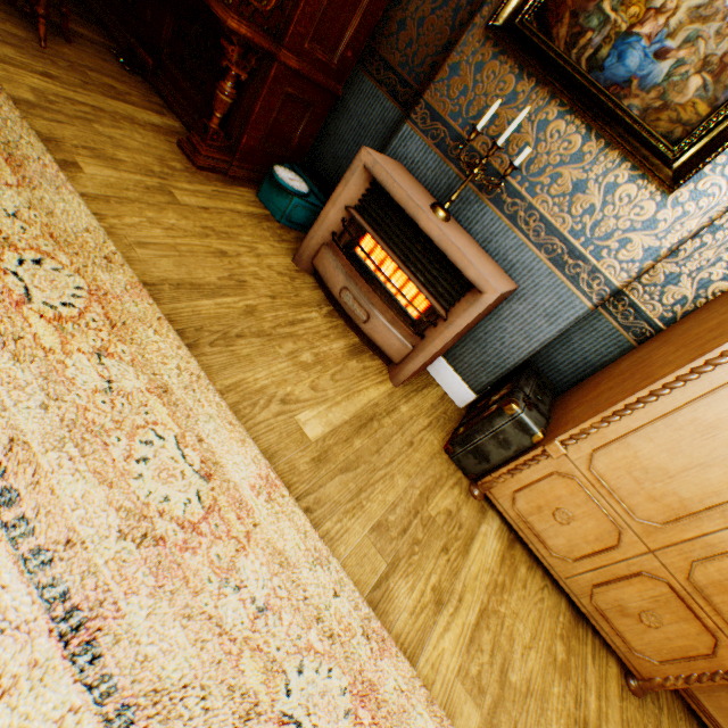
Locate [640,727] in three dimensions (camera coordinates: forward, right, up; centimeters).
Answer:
(187, 142, -187)

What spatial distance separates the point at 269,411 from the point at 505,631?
1533 millimetres

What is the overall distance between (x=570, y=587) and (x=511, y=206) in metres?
2.29

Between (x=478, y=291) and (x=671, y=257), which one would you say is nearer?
(x=478, y=291)

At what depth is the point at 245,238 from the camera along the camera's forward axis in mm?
2475

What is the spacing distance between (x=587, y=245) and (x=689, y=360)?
882mm

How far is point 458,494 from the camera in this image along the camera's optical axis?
2.15m

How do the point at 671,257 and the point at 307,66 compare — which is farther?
the point at 307,66

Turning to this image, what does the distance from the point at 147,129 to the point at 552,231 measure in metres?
2.85

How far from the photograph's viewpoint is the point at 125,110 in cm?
257

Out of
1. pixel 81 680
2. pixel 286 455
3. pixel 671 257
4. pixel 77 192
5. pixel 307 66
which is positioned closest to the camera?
pixel 81 680

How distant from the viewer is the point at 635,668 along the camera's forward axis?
1987mm

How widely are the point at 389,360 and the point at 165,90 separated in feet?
9.52

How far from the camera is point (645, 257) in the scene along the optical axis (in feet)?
6.59

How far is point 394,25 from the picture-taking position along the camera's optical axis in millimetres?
2715

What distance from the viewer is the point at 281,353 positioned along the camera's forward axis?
1.99 meters

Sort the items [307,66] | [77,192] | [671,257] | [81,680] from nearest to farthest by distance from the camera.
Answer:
[81,680], [77,192], [671,257], [307,66]

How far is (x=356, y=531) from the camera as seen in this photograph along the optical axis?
158 cm

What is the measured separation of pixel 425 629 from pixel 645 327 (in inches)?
87.6

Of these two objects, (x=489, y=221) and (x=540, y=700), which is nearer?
(x=540, y=700)

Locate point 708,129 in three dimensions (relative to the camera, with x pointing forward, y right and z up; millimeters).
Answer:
(1740, 1645, 1123)

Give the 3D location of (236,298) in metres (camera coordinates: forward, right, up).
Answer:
(2.04, -0.72, 0.37)

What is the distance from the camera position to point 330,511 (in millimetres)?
1563
